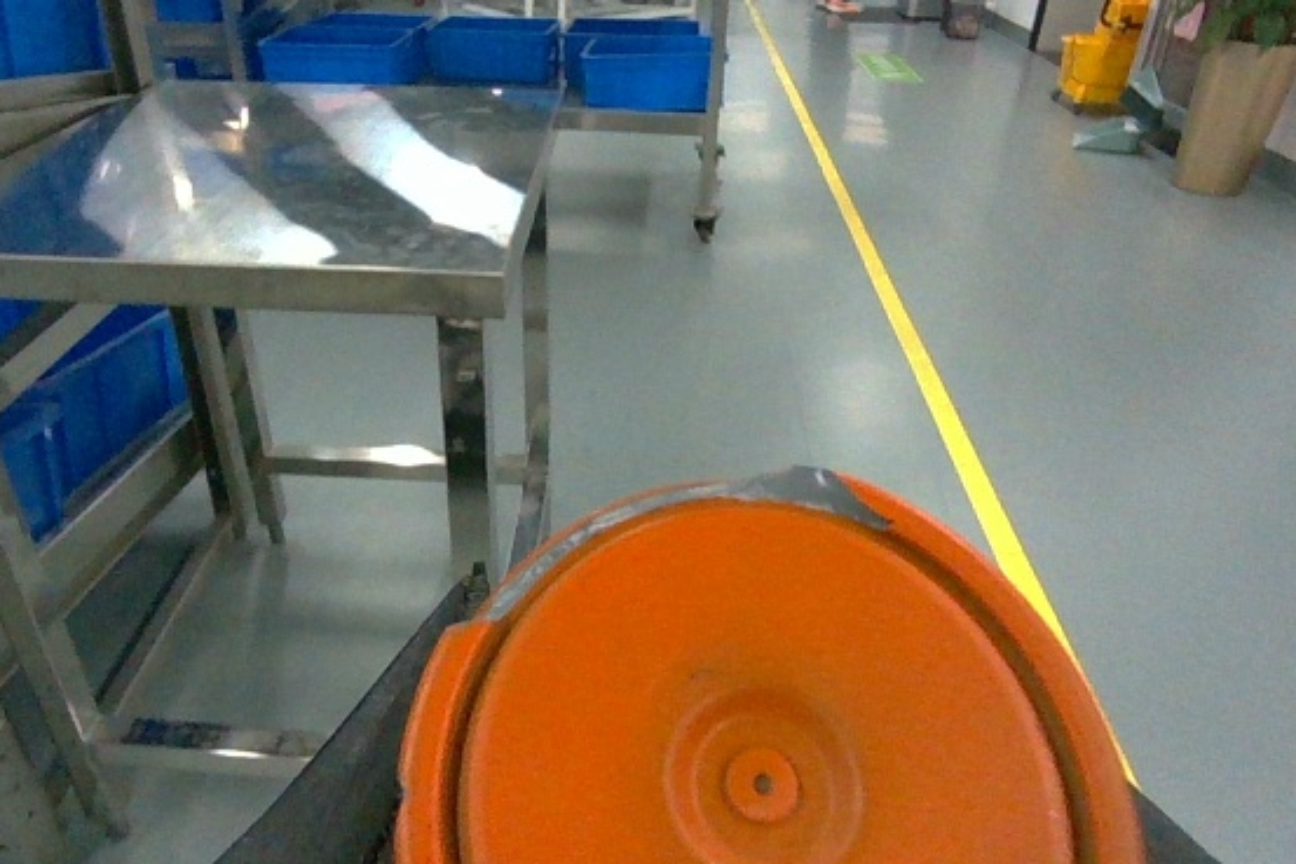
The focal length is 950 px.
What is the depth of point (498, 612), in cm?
7.4
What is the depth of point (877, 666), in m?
0.065
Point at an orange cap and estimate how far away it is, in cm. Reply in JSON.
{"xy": [753, 708], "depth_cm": 6.6}
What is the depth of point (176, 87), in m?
1.218
